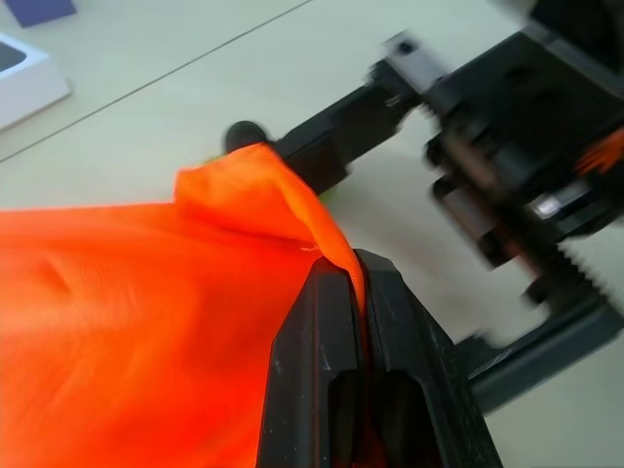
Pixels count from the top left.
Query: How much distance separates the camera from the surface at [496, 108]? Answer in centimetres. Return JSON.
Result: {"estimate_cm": 9.6}
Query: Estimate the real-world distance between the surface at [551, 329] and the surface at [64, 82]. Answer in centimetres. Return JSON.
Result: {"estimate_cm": 31.1}
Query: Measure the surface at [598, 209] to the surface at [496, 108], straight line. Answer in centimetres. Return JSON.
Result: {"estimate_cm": 3.3}
